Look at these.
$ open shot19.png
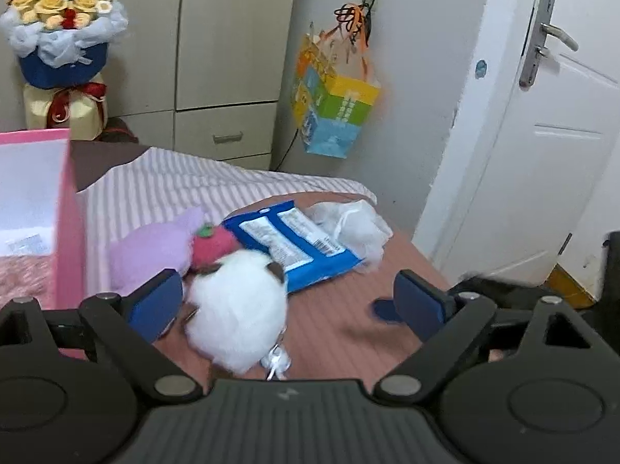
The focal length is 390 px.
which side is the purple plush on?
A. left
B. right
A
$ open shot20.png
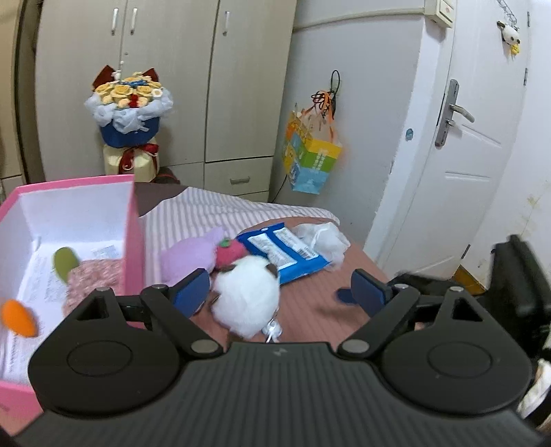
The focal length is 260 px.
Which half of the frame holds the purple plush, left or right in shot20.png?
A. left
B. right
A
